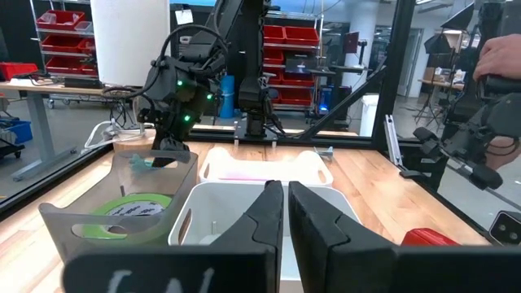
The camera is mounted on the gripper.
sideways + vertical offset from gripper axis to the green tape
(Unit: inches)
left 7.5; down 4.8
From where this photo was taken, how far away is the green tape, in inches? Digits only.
11.0
